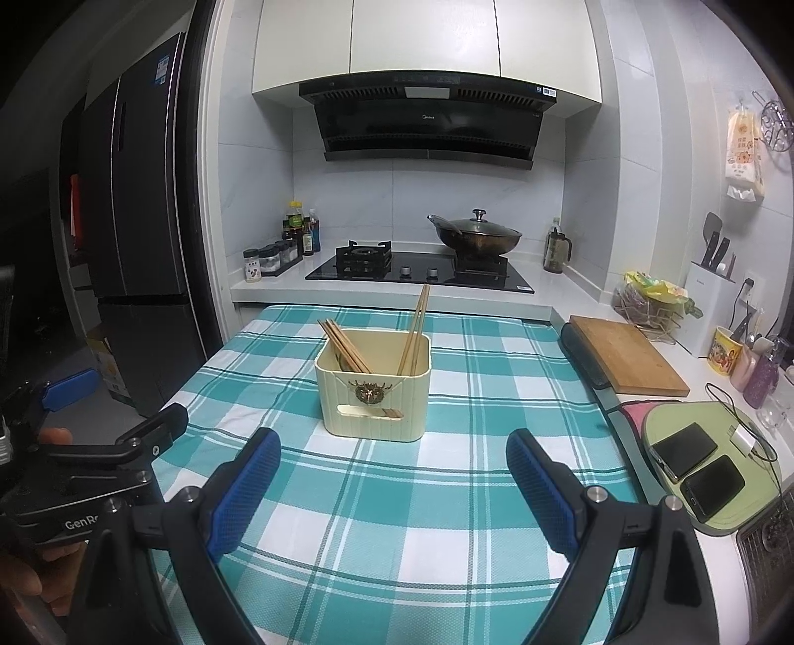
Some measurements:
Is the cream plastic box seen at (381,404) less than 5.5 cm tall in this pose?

no

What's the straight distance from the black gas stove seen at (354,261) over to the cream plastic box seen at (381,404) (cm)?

76.1

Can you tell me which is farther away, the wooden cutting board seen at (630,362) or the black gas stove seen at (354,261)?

black gas stove

